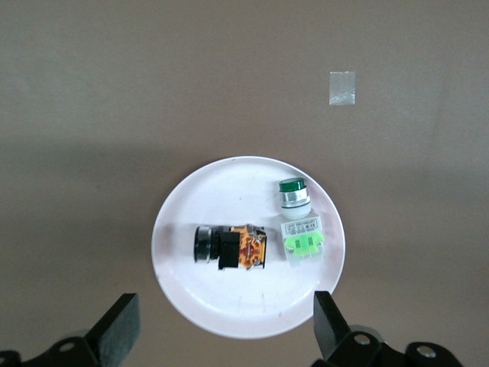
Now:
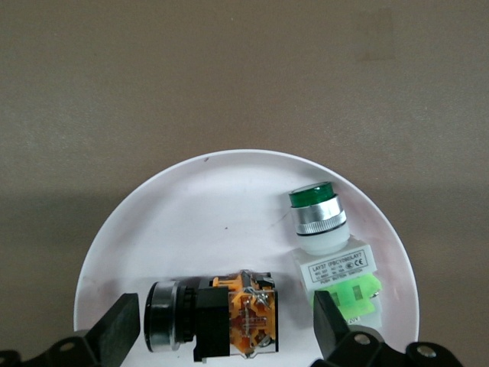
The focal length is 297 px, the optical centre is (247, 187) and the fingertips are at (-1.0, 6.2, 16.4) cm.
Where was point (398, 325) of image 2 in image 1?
[332, 261]
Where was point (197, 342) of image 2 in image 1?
[220, 259]
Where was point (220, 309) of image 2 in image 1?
[235, 243]
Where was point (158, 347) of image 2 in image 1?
[200, 260]
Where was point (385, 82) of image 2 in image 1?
[346, 119]
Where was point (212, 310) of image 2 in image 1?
[230, 243]
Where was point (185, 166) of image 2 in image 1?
[220, 162]
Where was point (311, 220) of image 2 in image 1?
[290, 200]
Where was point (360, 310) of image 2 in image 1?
[311, 251]
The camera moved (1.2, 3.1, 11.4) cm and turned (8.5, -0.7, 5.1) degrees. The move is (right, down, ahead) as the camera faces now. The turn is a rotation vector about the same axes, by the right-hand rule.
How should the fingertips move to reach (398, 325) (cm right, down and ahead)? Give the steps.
In image 1: (332, 261)
Lens distortion: small
With the camera's turn undone = (332, 261) rotated by (-8.5, 0.7, -5.1) degrees = (349, 302)
Disparity in x = 349 - 398 = -49 px
Pixels from centre = 349 - 247 = 102 px
Depth = (focal length × move right - pixels from centre × move ahead) / disparity = (297 × 1.2 - 102 × 11.4) / (-49) = (356.4 - 1162.8) / (-49) = -806.4 / (-49) = 16.5 cm
Right of the camera ≈ 8.6 cm
Down from the camera ≈ 7.7 cm
From the fingertips = (right, down, depth) - fingertips = (8.6, 7.7, 16.5) - (-1.0, 6.2, 16.4) = (9.6, 1.5, 0.1) cm
Would closing now pinch that exact spot? no
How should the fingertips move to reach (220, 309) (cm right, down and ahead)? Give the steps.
In image 1: (235, 243)
Lens distortion: small
With the camera's turn undone = (235, 243) rotated by (-8.5, 0.7, -5.1) degrees = (245, 291)
Disparity in x = 245 - 220 = 25 px
Pixels from centre = 245 - 247 = -2 px
Depth = (focal length × move right - pixels from centre × move ahead) / disparity = (297 × 1.2 - (-2) × 11.4) / 25 = (356.4 - (-22.8)) / 25 = 379.2 / 25 = 15.2 cm
Right of the camera = (x - centre x) × depth / focal length = (220 - 247) × 15.2 / 297 = -1.4 cm
Down from the camera = (y - centre y) × depth / focal length = (309 - 187) × 15.2 / 297 = 6.2 cm
From the fingertips = (right, down, depth) - fingertips = (-1.4, 6.2, 15.2) - (-1.0, 6.2, 16.4) = (-0.4, 0.0, -1.2) cm
Would closing now pinch that exact spot? yes
